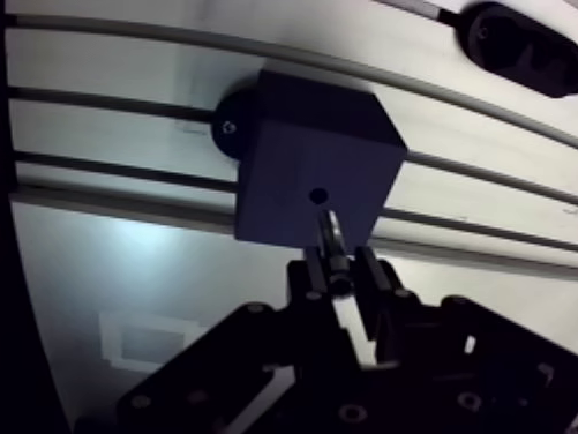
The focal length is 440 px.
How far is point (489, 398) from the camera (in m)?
0.081
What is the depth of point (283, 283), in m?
0.355
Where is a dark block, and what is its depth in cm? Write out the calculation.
Position in the image: (328, 144)
Edge pixels: (246, 153), (391, 184)
Span in the image = √((391 - 246)² + (184 - 153)²) = 148 px
True span ≈ 7.6 cm
Depth = focal length · true span / span in the image = 440 · 7.6 / 148 = 22.6 cm
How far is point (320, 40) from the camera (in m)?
0.243
